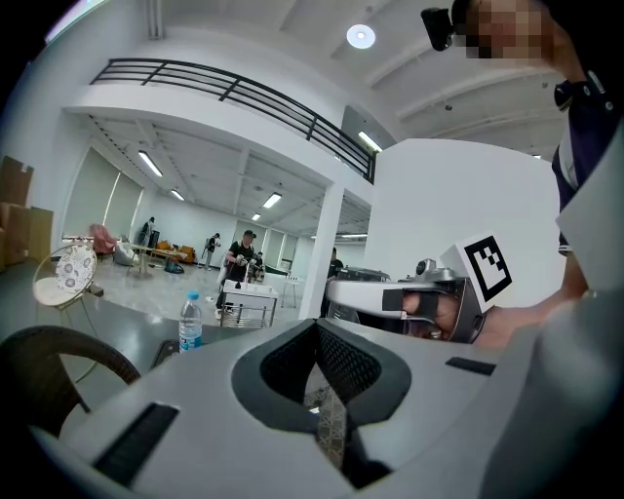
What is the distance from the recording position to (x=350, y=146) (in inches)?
96.20

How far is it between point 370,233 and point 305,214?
7.925 feet

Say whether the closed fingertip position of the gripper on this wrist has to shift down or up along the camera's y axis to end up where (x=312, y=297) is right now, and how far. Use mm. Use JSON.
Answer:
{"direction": "down", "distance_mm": 639}

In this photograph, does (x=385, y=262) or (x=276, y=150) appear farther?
(x=385, y=262)

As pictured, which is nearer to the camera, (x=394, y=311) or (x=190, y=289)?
(x=394, y=311)

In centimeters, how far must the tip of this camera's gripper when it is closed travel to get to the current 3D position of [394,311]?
6.1

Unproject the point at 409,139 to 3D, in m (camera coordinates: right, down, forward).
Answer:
(1.829, -2.044, 2.099)

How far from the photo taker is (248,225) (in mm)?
5296

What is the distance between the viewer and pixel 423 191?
6.007 feet

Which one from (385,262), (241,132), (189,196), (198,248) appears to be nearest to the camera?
(241,132)

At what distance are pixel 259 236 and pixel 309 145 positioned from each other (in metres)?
4.41

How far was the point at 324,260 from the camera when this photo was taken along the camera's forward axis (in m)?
2.07

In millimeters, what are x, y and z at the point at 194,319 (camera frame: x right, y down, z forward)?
(-298, 180, 293)

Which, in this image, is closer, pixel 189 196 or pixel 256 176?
pixel 256 176

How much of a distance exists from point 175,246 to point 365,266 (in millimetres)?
5843

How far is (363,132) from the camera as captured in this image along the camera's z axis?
10.816ft

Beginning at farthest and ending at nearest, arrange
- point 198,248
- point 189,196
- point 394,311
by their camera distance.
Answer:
point 198,248
point 189,196
point 394,311

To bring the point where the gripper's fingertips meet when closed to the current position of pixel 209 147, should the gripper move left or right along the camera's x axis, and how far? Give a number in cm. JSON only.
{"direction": "left", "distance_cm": 171.6}

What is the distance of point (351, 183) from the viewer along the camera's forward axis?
2265 millimetres

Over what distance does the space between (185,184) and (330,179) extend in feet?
13.76

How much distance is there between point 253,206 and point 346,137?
3.35 m

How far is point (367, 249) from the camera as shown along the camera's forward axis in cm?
247.1

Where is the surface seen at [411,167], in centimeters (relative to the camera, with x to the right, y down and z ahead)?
(168.1, -137.8, 203.6)

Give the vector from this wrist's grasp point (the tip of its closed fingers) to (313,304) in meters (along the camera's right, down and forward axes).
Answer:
(0.004, 0.747, 1.903)

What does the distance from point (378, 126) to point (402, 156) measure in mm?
1691

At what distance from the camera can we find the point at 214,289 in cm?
308.9

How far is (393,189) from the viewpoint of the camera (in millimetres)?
2271
